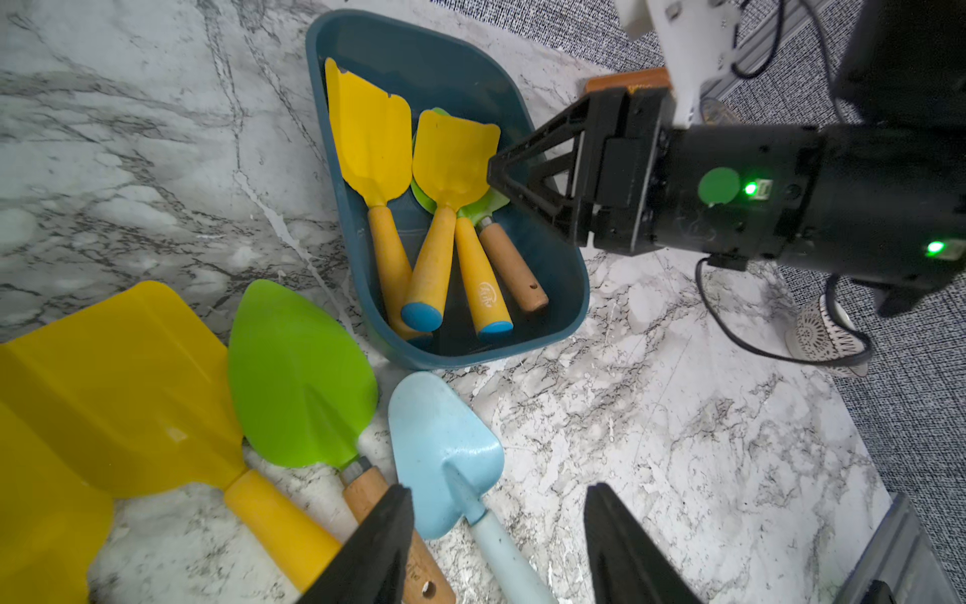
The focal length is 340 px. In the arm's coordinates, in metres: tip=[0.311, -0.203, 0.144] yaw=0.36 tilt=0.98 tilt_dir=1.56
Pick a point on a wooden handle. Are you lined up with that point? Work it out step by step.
Wooden handle: pixel (507, 260)
Spot straight below the gripper: (387, 483)
Error right in the picture: about 0.063 m
Error up in the picture: about 0.142 m
Picture right, in the arm's axes = (cos(yaw), sin(yaw)) = (cos(0.36), sin(0.36)) = (0.936, 0.352)
Picture up, in the arm's axes = (-sin(yaw), cos(yaw)) = (-0.352, 0.936)
Move = error right * picture right + error up * picture up = 0.063 * (0.936, 0.352) + 0.142 * (-0.352, 0.936) = (0.009, 0.155) m
New position = tip + move = (0.311, -0.203) + (0.009, 0.155) = (0.320, -0.048) m
Distance to move = sqrt(0.009^2 + 0.155^2) = 0.155 m
Lined up (within 0.02 m)? 0.155 >= 0.02, so no
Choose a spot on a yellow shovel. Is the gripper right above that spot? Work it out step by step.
Yellow shovel: pixel (115, 380)
Spot straight below the gripper: (387, 483)
Error right in the picture: about -0.131 m
Error up in the picture: about 0.043 m
Picture right, in the arm's axes = (cos(yaw), sin(yaw)) = (cos(0.36), sin(0.36)) = (0.936, 0.352)
Picture up, in the arm's axes = (-sin(yaw), cos(yaw)) = (-0.352, 0.936)
Move = error right * picture right + error up * picture up = -0.131 * (0.936, 0.352) + 0.043 * (-0.352, 0.936) = (-0.138, -0.006) m
New position = tip + move = (0.311, -0.203) + (-0.138, -0.006) = (0.173, -0.209) m
Distance to move = sqrt((-0.138)^2 + (-0.006)^2) = 0.138 m
Lined up (within 0.02 m)? 0.138 >= 0.02, so no
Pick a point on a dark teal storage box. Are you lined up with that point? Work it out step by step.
Dark teal storage box: pixel (414, 61)
Spot straight below the gripper: (387, 483)
Error right in the picture: about -0.026 m (measured in the arm's xy plane; from this camera angle, the point appears right of the landing spot)
Error up in the picture: about 0.273 m
Picture right, in the arm's axes = (cos(yaw), sin(yaw)) = (cos(0.36), sin(0.36)) = (0.936, 0.352)
Picture up, in the arm's axes = (-sin(yaw), cos(yaw)) = (-0.352, 0.936)
Move = error right * picture right + error up * picture up = -0.026 * (0.936, 0.352) + 0.273 * (-0.352, 0.936) = (-0.120, 0.246) m
New position = tip + move = (0.311, -0.203) + (-0.120, 0.246) = (0.191, 0.043) m
Distance to move = sqrt((-0.120)^2 + 0.246^2) = 0.274 m
Lined up (within 0.02 m)? 0.274 >= 0.02, so no
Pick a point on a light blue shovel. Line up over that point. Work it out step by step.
Light blue shovel: pixel (448, 454)
Spot straight below the gripper: (387, 483)
Error right in the picture: about 0.033 m
Error up in the picture: about 0.016 m
Picture right, in the arm's axes = (cos(yaw), sin(yaw)) = (cos(0.36), sin(0.36)) = (0.936, 0.352)
Picture up, in the arm's axes = (-sin(yaw), cos(yaw)) = (-0.352, 0.936)
Move = error right * picture right + error up * picture up = 0.033 * (0.936, 0.352) + 0.016 * (-0.352, 0.936) = (0.025, 0.027) m
New position = tip + move = (0.311, -0.203) + (0.025, 0.027) = (0.336, -0.176) m
Distance to move = sqrt(0.025^2 + 0.027^2) = 0.037 m
Lined up already (within 0.02 m)? 0.037 >= 0.02, so no
